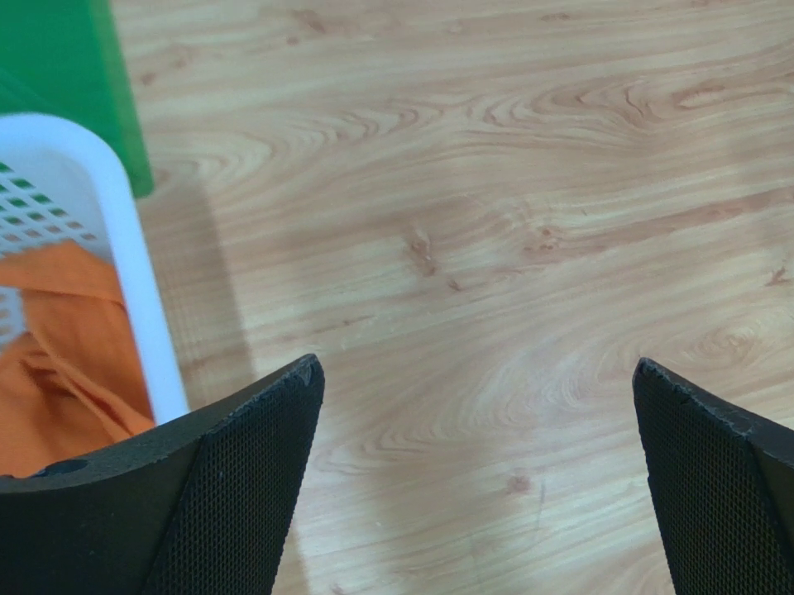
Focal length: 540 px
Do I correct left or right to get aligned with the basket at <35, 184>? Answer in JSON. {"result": "left"}
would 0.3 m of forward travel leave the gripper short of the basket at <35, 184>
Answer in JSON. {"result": false}
